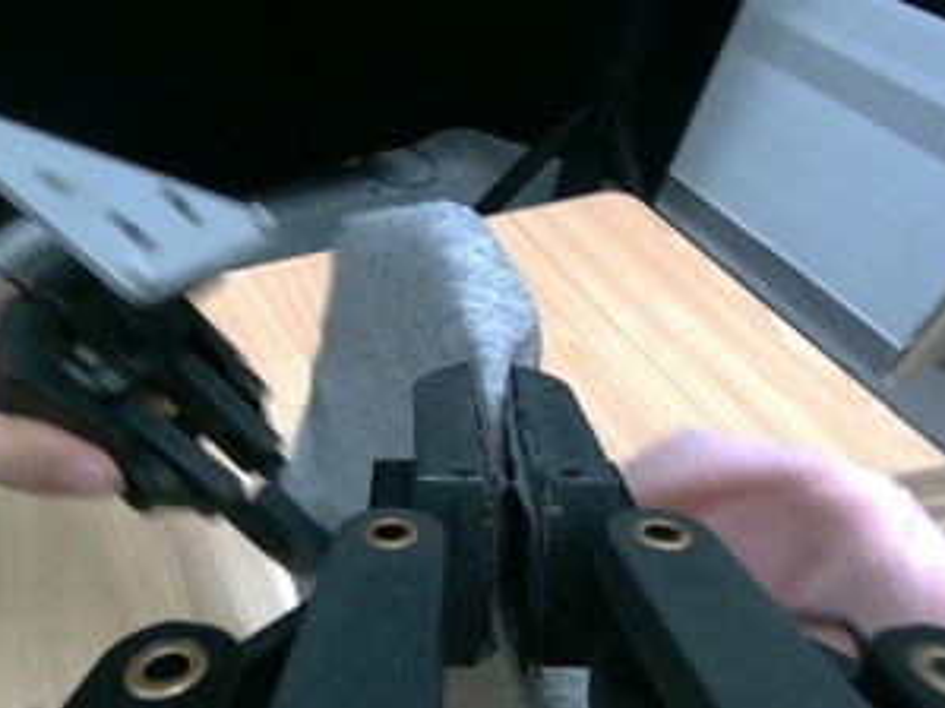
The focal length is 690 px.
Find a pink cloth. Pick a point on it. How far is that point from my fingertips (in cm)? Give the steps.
Where the fingertips would meet: pixel (482, 419), depth ≈ 11.2 cm
Pink cloth: pixel (826, 529), depth ≈ 18.0 cm
Ahead = object depth - fingertip depth = 18.0 - 11.2 = 6.8 cm
Right of the fingertips ≈ 9.6 cm
Down from the fingertips ≈ 3.3 cm
Distance = √(ahead² + right² + down²) = √(6.8² + 9.6² + 3.3²) = 12.2 cm
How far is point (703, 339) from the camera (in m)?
0.522
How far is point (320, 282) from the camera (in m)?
0.522
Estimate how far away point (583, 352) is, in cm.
49.6
